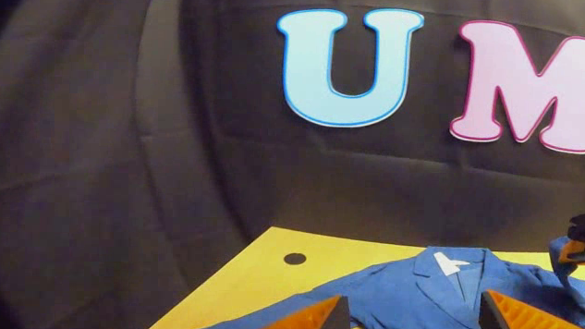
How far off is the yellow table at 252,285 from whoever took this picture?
Close to 54.0 cm.
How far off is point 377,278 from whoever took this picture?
Close to 53.0 cm.
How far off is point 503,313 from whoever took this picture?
Close to 8.9 cm.
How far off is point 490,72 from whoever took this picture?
Close to 45.1 cm.
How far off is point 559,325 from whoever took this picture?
Close to 6.2 cm.
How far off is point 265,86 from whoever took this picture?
Close to 66.7 cm.
